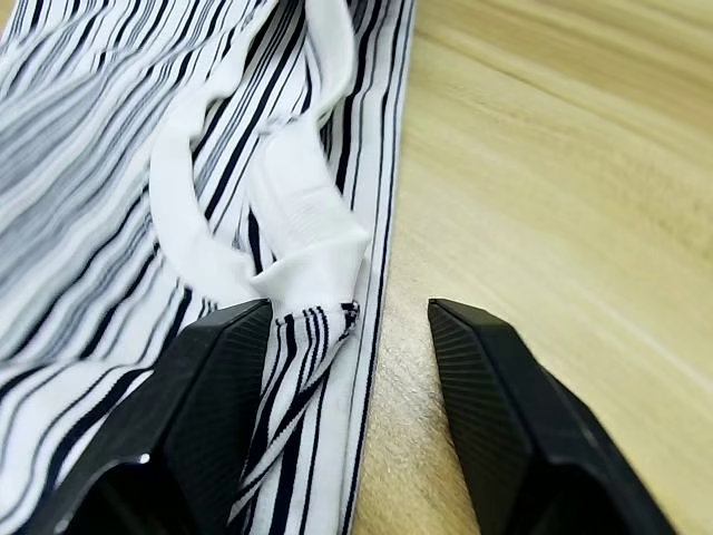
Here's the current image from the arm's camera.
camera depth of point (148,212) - 12.4 cm
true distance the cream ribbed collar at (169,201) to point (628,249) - 16.1 cm
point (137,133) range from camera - 14.5 cm
